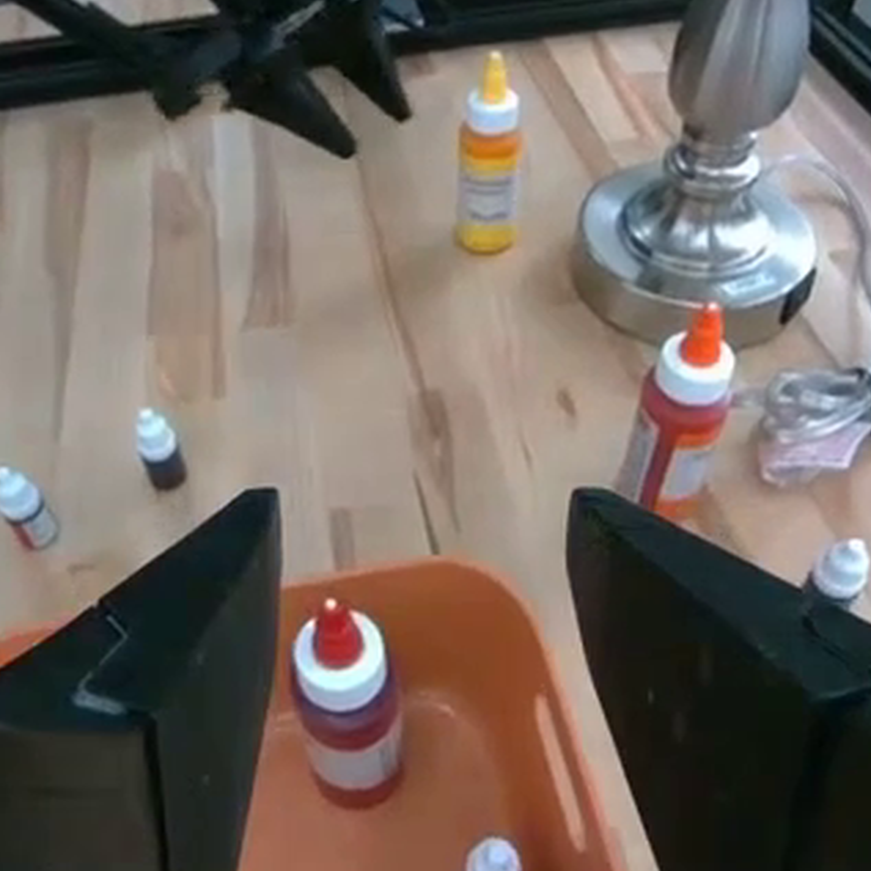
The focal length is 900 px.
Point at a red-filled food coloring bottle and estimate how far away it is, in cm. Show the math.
Location: (342, 674)
Edges: (300, 715), (396, 690)
Apparent size = sqrt((396 - 300)**2 + (715 - 690)**2) = 99 px
True size ~ 3.0 cm
Distance from the camera = focal length * true size / apparent size = 900 * 3.0 / 99 = 27.3 cm
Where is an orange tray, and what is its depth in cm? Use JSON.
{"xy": [493, 784], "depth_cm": 32.8}
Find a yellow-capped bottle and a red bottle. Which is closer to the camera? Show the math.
Yellow-capped bottle: pixel (493, 105), depth ~ 47.0 cm
Red bottle: pixel (682, 402), depth ~ 34.4 cm
Depths: 34.4 < 47.0
Closer to the camera: red bottle
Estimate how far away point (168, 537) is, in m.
0.417
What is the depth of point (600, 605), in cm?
10.2
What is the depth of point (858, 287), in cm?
49.5
